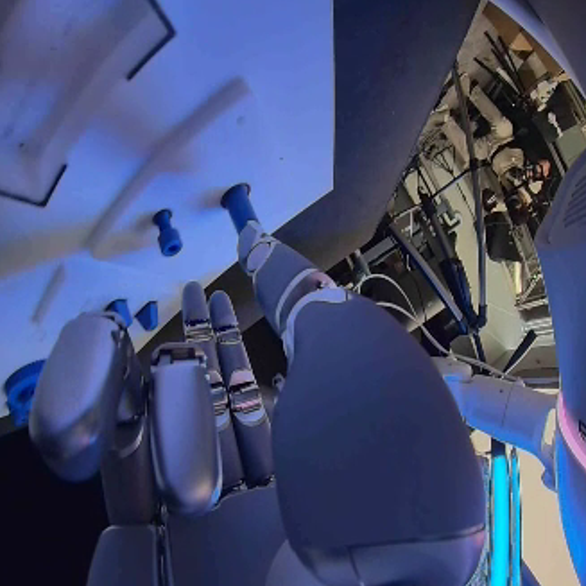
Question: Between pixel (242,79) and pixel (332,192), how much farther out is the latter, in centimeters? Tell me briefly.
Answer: Relative to the camera, pixel (332,192) is deeper than pixel (242,79) by 17.3 cm.

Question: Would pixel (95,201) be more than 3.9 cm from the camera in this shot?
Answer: yes

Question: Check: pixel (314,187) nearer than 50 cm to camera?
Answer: yes

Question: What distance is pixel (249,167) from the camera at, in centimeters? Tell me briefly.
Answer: Relative to the camera, pixel (249,167) sits at a depth of 14.9 cm.

